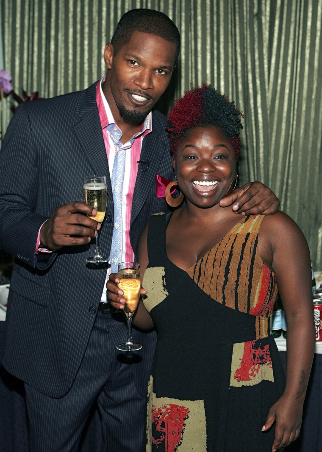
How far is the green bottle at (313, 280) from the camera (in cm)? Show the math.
Edges: (311, 260), (313, 295)
True size ≈ 18.5 cm
Size in the image = √((313 - 311)² + (295 - 260)²) = 35 px
Focal length ≈ 540 px
Distance = focal length × true size / size in the image = 540 × 18.5 / 35 = 285.4 cm
